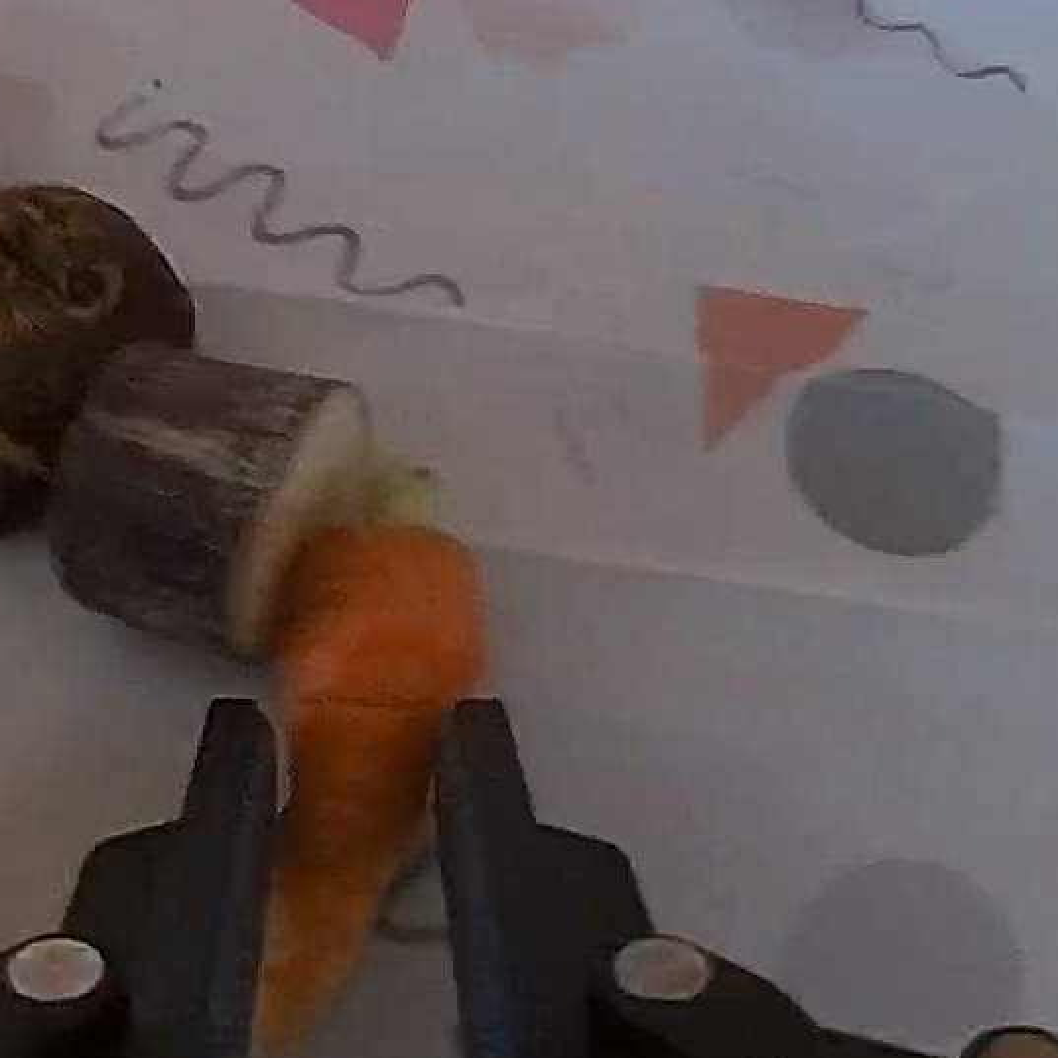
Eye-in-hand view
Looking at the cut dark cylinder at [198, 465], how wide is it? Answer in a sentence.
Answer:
The true width of the cut dark cylinder at [198, 465] is 28 mm.
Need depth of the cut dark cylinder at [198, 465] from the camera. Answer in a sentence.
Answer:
The distance from the camera to the cut dark cylinder at [198, 465] comes out to 121 mm.
